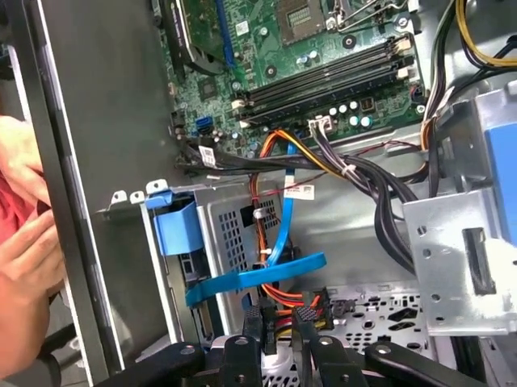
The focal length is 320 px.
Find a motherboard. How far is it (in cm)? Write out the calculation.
Position in the image: (255, 66)
Edge pixels: (169, 79), (420, 79)
Apparent span = 420 − 169 = 251 px
Physical span ≈ 25.3 cm
Depth = focal length × physical span / apparent span = 320 × 25.3 / 251 = 32.3 cm
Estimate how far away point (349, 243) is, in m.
0.314
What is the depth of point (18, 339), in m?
0.499
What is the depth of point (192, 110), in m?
0.349
